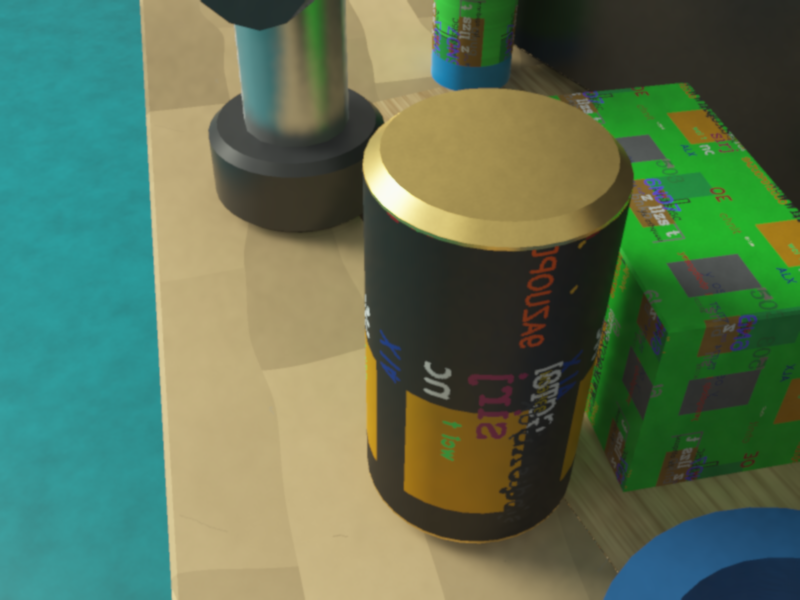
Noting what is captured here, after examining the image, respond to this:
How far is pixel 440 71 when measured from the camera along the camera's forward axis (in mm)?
490

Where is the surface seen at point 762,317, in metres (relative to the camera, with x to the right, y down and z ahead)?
(0.099, 0.005, 0.261)

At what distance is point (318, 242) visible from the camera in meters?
0.398

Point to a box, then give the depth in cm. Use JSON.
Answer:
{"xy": [695, 300], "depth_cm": 26.5}

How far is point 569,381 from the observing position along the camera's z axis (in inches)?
9.79

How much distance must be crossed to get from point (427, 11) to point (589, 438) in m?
0.326

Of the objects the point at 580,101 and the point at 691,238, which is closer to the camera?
the point at 691,238

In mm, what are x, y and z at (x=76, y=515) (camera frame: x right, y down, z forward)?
(-397, 264, 1166)

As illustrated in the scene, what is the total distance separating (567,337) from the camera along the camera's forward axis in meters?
0.234

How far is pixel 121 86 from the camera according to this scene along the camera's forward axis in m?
1.934

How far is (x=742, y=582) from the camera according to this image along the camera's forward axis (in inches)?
9.39

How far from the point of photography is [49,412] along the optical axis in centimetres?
128.8

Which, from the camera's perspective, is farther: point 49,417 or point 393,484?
point 49,417

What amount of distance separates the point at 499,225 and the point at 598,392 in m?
0.123

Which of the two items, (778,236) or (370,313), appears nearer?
(370,313)

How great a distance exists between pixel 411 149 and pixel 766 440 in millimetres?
156

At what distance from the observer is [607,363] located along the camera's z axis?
0.992 feet

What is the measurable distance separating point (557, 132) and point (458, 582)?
0.134m
